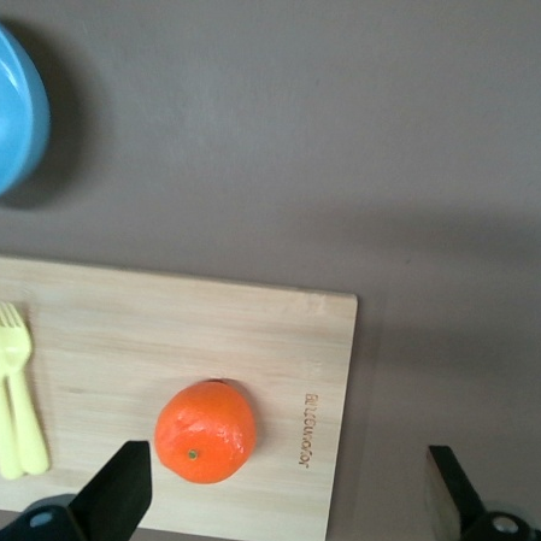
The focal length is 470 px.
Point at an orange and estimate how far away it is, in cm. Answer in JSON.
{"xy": [206, 427], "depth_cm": 33.7}
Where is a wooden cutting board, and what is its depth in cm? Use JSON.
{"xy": [123, 337], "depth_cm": 37.6}
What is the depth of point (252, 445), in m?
0.363
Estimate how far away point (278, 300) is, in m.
0.362
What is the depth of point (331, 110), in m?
0.338
